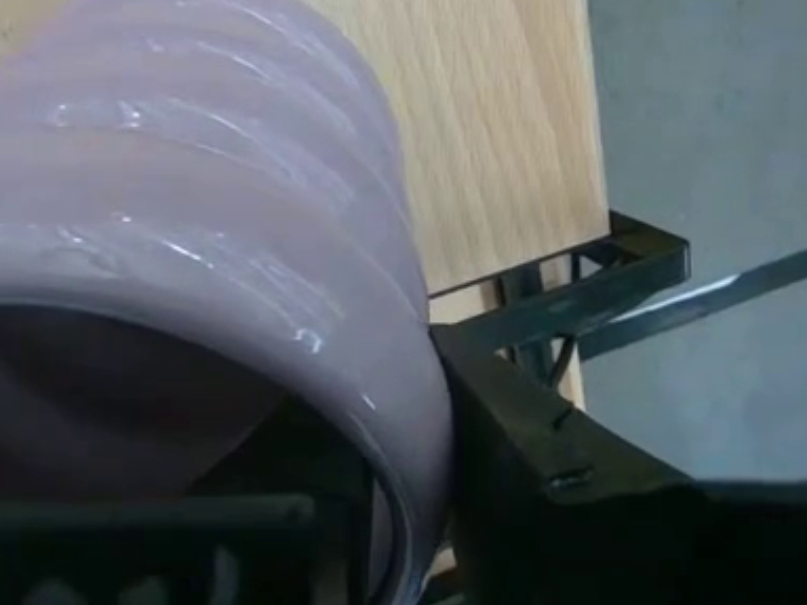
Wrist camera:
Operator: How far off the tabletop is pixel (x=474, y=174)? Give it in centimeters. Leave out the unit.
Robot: 0.0
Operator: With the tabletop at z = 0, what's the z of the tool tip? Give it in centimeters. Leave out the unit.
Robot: 8.8
